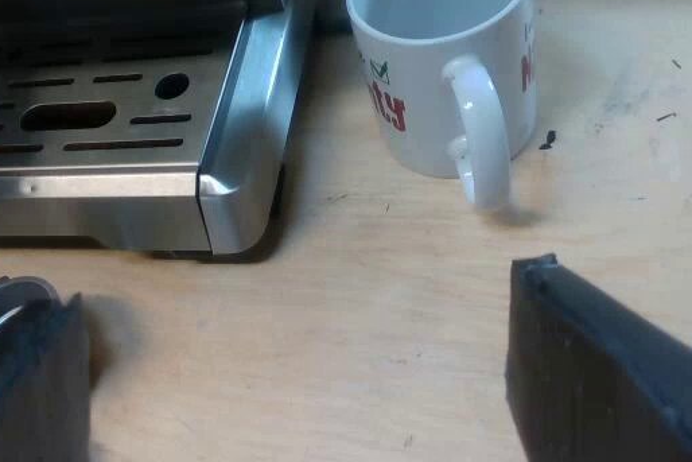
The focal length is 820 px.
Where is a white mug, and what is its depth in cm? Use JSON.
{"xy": [436, 43], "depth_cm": 34.3}
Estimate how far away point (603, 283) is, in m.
0.35
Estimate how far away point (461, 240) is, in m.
0.39
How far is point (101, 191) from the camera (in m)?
0.40
